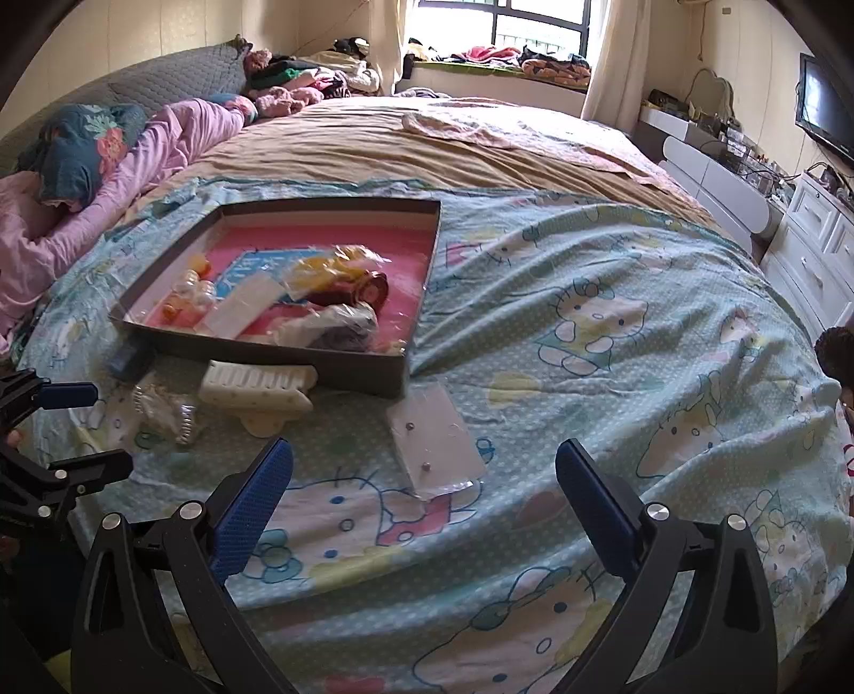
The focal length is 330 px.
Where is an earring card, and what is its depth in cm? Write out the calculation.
Pixel: (435, 441)
Edges: (397, 459), (466, 425)
Span in the image = √((466 - 397)² + (459 - 425)²) = 77 px
Physical span ≈ 4.5 cm
Depth = focal length × physical span / span in the image = 330 × 4.5 / 77 = 19.3 cm
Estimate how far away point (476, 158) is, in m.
0.545
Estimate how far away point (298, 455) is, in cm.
18.0
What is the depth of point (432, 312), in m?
0.263
